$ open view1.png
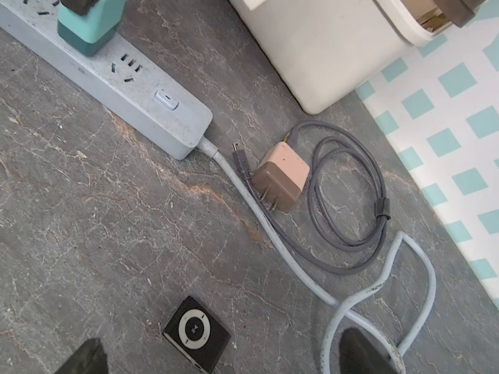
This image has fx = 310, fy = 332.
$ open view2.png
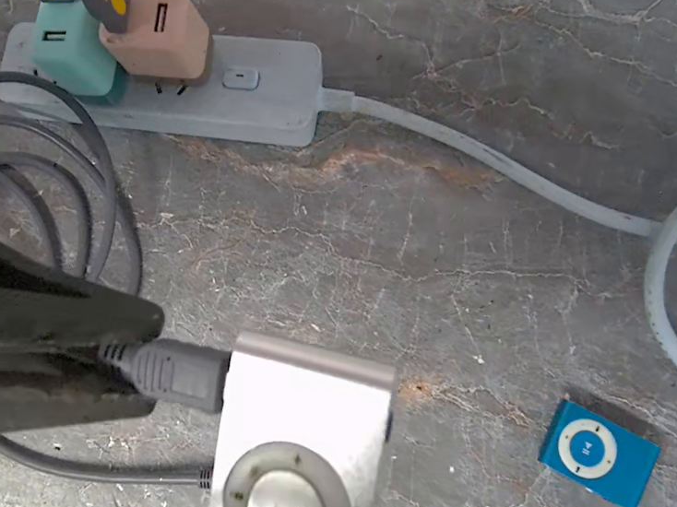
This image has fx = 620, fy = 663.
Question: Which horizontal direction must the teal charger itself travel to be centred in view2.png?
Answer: Right

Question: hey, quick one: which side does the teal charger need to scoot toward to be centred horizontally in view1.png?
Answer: Right

